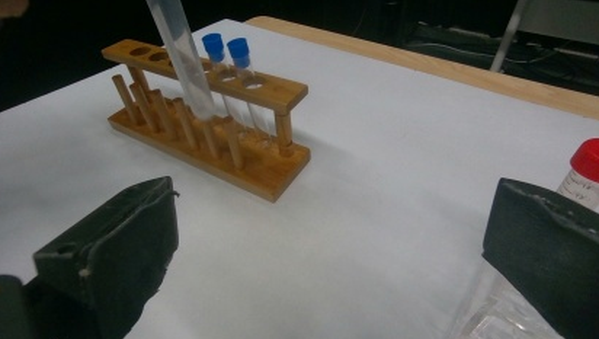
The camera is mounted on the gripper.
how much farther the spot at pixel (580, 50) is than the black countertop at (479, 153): Not in this picture.
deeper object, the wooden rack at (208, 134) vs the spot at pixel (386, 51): The spot at pixel (386, 51).
